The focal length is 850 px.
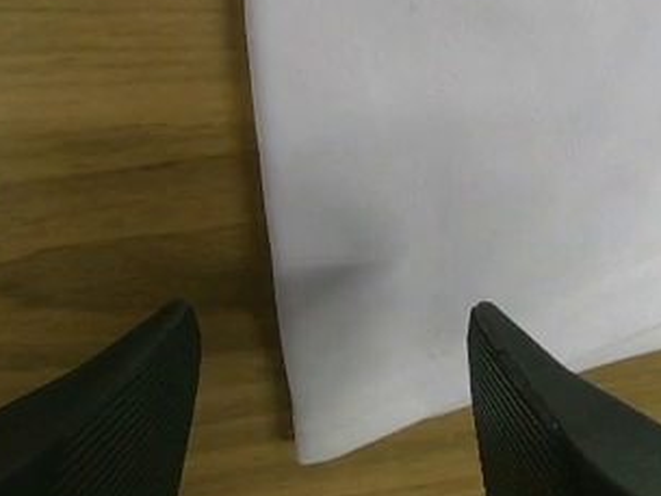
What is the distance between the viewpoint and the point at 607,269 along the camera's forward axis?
0.600ft

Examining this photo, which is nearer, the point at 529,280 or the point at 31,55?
the point at 31,55

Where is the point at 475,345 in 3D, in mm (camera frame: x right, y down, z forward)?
(25, 16, 144)

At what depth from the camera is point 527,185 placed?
17.1 centimetres

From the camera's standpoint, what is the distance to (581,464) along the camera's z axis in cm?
7.9

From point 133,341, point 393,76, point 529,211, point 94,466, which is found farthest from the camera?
point 529,211

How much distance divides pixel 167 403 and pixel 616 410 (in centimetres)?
6.8

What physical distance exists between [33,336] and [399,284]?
0.07 meters

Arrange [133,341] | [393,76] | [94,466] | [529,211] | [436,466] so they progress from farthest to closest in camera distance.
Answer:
[436,466], [529,211], [393,76], [133,341], [94,466]

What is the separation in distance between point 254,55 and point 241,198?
0.087ft

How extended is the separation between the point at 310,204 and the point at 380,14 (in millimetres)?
37

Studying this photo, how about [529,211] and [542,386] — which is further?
[529,211]

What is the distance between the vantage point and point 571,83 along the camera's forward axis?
0.536 ft

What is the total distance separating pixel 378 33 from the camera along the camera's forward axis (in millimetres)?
148

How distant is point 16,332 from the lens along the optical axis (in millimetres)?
154

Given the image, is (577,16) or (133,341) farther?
(577,16)

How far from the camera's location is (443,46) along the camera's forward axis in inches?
6.01

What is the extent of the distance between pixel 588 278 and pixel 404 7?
0.07 metres

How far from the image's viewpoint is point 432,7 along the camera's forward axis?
0.15 m

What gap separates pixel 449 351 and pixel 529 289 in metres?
0.02

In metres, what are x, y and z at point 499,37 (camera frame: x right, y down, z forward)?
(0.031, -0.039, 0.155)

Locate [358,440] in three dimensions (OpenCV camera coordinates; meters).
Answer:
(0.006, 0.041, 0.182)

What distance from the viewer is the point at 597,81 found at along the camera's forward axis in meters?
0.17
